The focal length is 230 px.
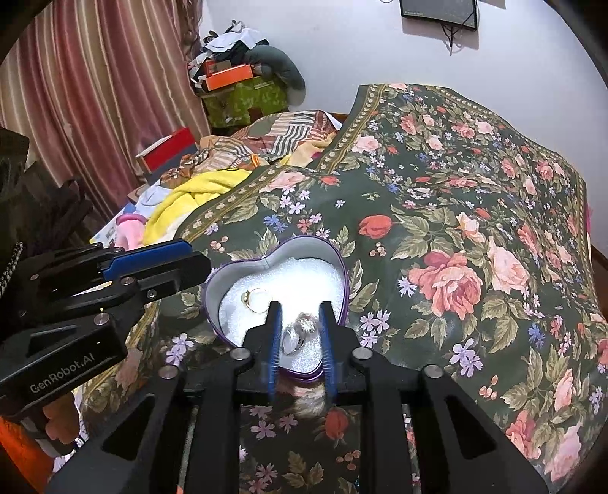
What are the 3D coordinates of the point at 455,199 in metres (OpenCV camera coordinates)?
(0.170, -0.055, 0.206)

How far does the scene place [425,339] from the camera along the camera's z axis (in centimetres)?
12.8

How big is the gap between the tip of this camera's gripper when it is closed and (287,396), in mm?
58

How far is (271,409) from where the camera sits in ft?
0.416

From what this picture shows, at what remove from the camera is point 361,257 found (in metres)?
0.181

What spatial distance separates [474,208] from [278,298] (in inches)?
10.21

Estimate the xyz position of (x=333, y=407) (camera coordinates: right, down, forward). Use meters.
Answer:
(0.024, 0.099, 0.124)

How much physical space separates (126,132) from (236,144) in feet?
3.372

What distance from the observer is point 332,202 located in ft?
0.748

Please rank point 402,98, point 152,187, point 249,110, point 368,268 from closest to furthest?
1. point 368,268
2. point 402,98
3. point 152,187
4. point 249,110

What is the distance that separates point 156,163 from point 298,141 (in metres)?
0.627

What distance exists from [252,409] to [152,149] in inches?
42.03

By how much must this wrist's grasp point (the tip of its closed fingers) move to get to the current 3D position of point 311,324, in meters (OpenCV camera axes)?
(0.008, 0.008, 0.008)

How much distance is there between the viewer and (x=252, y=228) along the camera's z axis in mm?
223

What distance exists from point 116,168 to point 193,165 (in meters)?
0.936

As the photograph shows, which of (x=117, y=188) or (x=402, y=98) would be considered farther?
(x=117, y=188)

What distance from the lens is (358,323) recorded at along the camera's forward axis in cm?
15.7

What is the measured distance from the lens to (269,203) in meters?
0.240

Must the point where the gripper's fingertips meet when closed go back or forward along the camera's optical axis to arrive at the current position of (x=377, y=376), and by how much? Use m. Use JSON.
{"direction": "back", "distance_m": 0.064}

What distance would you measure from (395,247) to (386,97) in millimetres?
469

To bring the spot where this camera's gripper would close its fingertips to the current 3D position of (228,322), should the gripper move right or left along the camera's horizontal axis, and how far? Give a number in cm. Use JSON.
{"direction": "left", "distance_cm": 4.6}

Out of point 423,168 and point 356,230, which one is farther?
point 423,168

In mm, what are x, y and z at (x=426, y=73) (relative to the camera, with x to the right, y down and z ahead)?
(691, -937, 827)

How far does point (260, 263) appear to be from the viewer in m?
0.170

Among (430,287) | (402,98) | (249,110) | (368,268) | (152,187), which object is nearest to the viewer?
(430,287)

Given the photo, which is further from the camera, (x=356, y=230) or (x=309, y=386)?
(x=356, y=230)

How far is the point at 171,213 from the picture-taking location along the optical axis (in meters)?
0.362
